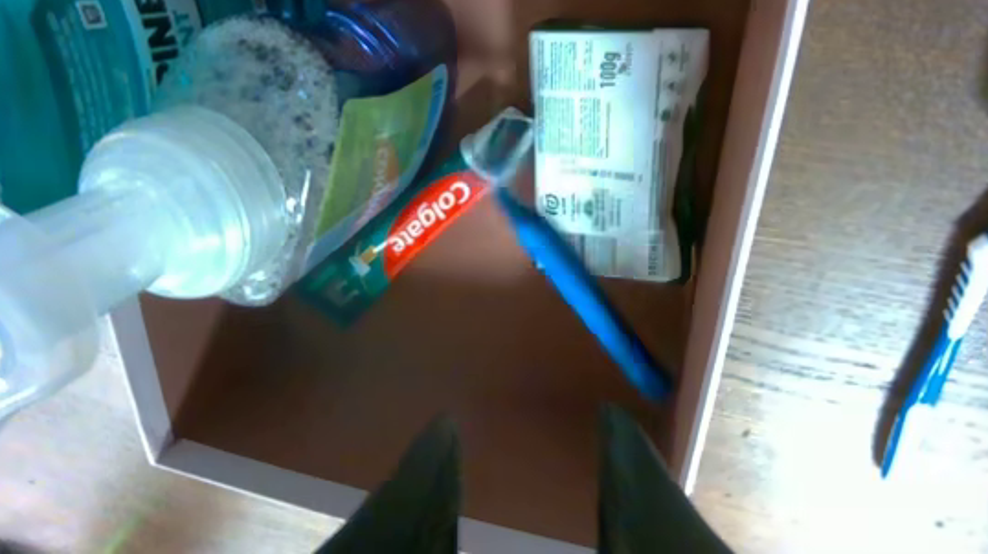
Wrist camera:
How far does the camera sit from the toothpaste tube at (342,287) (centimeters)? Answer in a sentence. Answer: That's 26.8 cm.
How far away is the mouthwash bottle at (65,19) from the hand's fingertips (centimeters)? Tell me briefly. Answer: About 13.0 cm straight-line.
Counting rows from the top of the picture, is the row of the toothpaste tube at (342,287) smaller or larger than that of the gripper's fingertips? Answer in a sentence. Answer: The row number is smaller for the toothpaste tube at (342,287).
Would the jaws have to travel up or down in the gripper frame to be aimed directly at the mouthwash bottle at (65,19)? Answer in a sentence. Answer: Shift up.
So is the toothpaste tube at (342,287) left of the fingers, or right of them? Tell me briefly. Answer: The toothpaste tube at (342,287)? left.
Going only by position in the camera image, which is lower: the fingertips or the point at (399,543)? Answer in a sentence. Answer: In the camera image, the point at (399,543) appears lower than the fingertips.
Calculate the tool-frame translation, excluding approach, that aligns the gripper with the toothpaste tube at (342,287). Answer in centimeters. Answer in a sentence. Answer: It's 7.7 cm to the left and 6.7 cm down in the gripper's frame.
